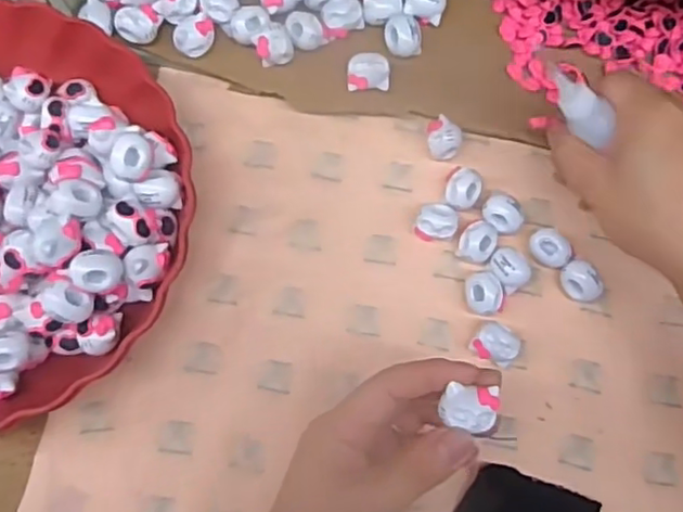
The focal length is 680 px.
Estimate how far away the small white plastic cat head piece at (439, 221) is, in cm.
40.6
